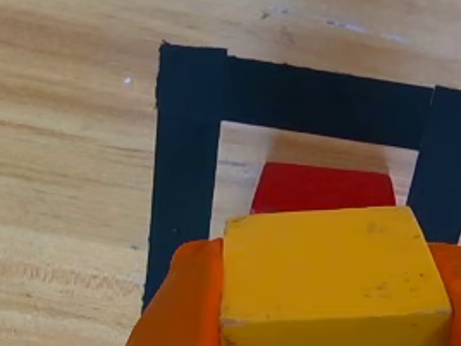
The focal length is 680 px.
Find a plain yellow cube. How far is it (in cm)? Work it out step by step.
Location: (336, 300)
Edges: (222, 328), (449, 315)
Apparent size = √((449 - 222)² + (328 - 315)²) = 227 px
Physical size ≈ 3.9 cm
Depth = focal length × physical size / apparent size = 680 × 3.9 / 227 = 11.7 cm
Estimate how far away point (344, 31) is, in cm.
19.7
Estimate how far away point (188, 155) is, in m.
0.215
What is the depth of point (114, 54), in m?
0.203
